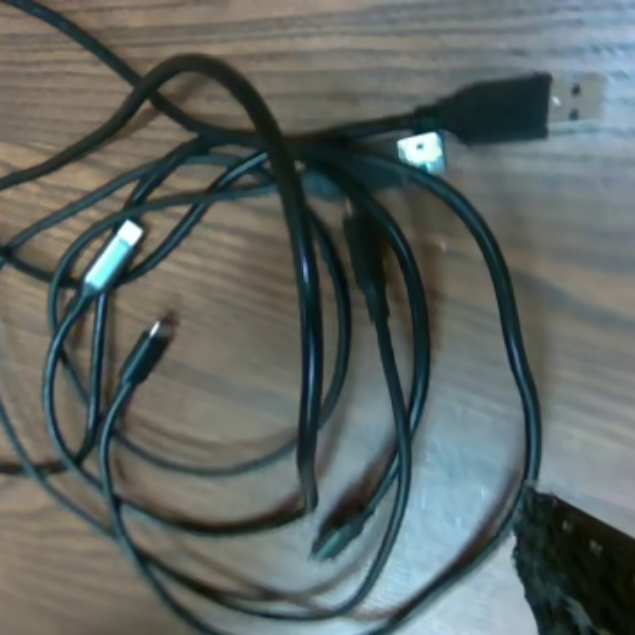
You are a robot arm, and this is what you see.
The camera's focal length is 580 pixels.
If a loop walks image rows from top to bottom, which of the black USB plug near <498, 108> or the white-tipped plug near <110, 261> does it hit first? Format: JSON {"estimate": "the black USB plug"}
Loading items starting from the right side of the image, is the small dark plug near <149, 344> loaded before or after the black USB plug near <498, 108>? Format: JSON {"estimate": "after"}
If the picture were mirrored top-to-bottom, would the black USB plug near <498, 108> then sit nearer the bottom edge than the white-tipped plug near <110, 261>? Format: JSON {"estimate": "yes"}
If you stood in front of the camera facing into its lens, which hand would be on the side of the white-tipped plug near <110, 261>: right or left? Format: JSON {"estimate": "right"}
Which edge should a side-to-side scan start from, left or right, if the small dark plug near <149, 344> is meant to come ahead of the black USB plug near <498, 108>? Format: JSON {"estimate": "left"}
